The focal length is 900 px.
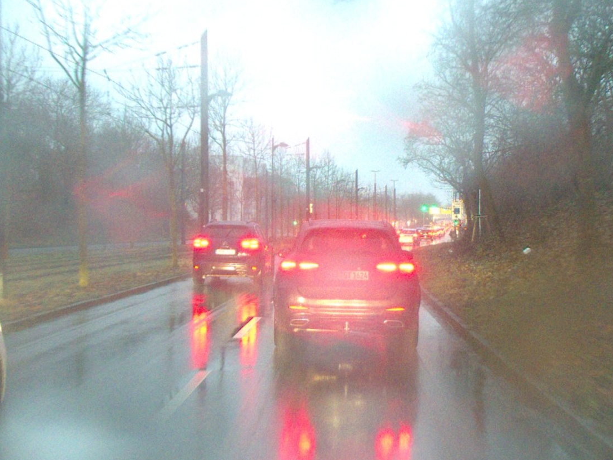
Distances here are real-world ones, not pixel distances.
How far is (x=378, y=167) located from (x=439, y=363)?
2291 mm

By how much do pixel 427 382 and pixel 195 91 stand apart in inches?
843

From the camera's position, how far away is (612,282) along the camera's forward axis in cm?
1294

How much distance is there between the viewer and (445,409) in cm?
1026

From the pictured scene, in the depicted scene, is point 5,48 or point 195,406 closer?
point 195,406

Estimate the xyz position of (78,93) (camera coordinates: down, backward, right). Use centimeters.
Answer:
(-291, -2035, -508)

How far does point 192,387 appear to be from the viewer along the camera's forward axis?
347 inches

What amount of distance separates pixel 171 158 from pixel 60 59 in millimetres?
10090

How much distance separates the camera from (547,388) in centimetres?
803

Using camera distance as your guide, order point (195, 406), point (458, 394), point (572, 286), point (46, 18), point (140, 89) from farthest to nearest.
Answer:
point (140, 89) → point (46, 18) → point (572, 286) → point (458, 394) → point (195, 406)

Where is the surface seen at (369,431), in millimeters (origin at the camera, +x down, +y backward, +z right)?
(2210, -10302, 722)

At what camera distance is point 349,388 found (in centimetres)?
1044

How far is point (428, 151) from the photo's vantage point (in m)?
10.4

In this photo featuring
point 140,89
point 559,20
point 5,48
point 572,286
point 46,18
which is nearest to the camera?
point 572,286

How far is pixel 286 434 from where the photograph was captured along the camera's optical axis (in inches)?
403

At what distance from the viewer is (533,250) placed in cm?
2136

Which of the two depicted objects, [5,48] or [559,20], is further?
[5,48]

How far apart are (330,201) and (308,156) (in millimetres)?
580

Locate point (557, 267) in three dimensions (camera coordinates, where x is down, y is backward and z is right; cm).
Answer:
(68, -1671, 474)

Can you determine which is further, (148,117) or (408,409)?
(148,117)

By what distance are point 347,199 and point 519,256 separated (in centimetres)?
1181

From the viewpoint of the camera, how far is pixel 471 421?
1025 cm

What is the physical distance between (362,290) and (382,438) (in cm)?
163
